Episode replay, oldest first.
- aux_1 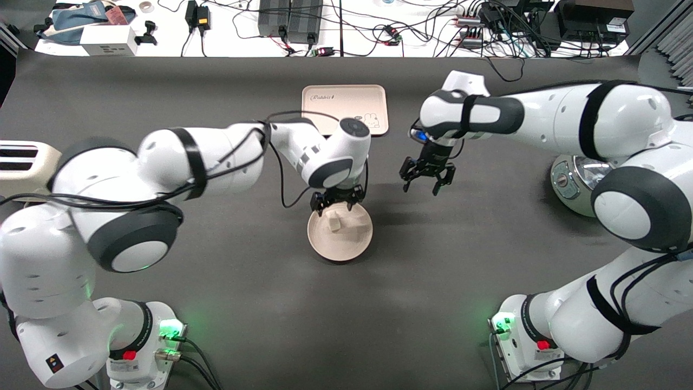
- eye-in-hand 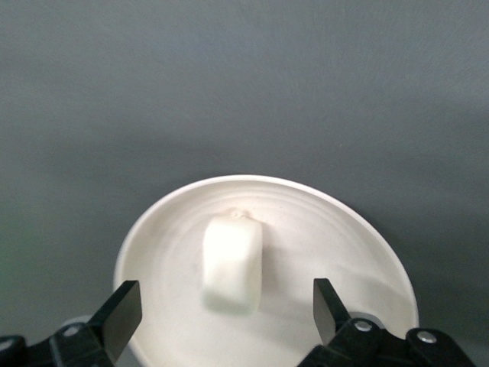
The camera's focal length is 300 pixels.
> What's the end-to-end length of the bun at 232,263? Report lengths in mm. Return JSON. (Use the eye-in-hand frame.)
{"result_mm": 65}
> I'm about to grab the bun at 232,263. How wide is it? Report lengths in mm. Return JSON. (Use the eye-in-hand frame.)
{"result_mm": 39}
